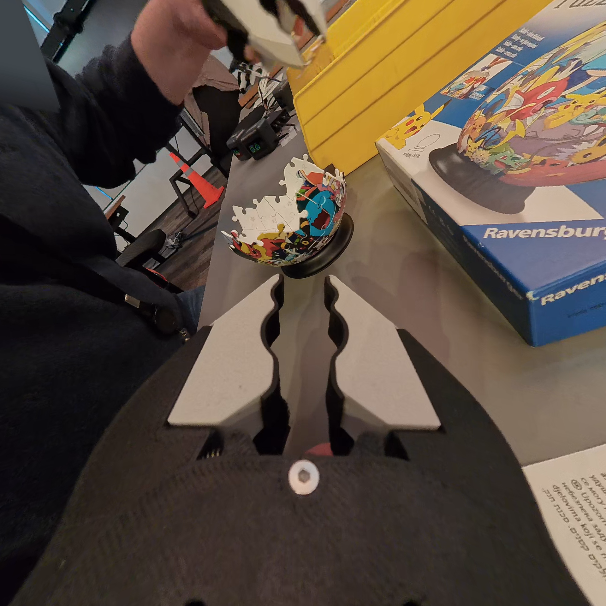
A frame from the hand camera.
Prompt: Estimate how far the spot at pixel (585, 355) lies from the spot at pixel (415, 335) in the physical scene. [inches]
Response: 2.8 inches

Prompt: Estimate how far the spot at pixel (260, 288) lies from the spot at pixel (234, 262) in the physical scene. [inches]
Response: 10.6 inches

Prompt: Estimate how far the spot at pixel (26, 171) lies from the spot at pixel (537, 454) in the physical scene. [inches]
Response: 16.9 inches

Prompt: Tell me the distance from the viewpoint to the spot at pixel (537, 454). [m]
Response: 0.102 metres

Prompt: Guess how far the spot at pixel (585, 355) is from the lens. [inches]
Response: 4.3 inches

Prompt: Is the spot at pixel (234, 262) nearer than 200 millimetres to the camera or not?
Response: nope

